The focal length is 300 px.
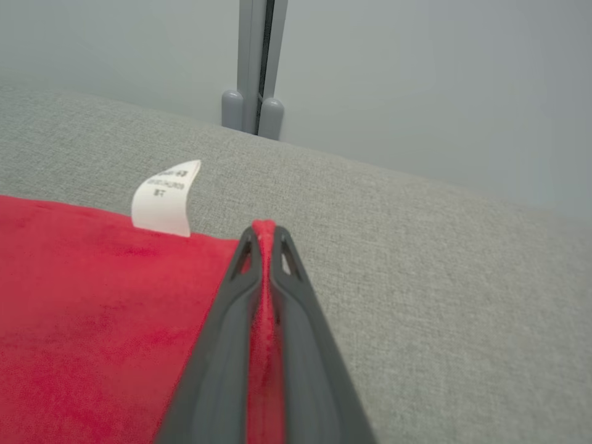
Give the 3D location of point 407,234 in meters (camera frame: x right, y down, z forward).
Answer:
(0.073, 0.008, 0.204)

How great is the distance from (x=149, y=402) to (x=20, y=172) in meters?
0.17

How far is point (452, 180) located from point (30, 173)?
584mm

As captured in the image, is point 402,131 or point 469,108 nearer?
point 469,108

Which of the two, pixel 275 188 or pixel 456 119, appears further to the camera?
pixel 456 119

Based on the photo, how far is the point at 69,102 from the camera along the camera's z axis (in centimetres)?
23.0

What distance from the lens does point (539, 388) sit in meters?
0.15

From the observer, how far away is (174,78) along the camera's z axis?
1.620 ft

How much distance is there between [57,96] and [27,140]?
2.79 inches

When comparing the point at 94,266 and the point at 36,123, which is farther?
the point at 36,123

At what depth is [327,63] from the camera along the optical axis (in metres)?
0.44

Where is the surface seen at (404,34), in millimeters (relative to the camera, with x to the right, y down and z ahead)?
(141, -245, 397)

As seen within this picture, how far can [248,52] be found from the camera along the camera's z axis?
17.66 inches

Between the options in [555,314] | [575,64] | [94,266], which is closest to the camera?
[94,266]

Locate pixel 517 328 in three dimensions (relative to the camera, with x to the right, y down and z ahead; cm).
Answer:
(12.2, 5.9, 17.4)

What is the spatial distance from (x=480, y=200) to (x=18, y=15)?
736 millimetres

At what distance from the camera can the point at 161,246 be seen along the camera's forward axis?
5.64 inches

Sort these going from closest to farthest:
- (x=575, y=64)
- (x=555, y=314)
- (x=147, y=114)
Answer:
(x=555, y=314) < (x=147, y=114) < (x=575, y=64)

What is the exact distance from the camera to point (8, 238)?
5.24 inches

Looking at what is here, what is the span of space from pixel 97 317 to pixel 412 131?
0.50 metres

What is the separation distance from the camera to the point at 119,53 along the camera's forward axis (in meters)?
0.47

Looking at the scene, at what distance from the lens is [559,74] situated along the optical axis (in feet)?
1.30

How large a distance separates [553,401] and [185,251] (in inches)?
7.66
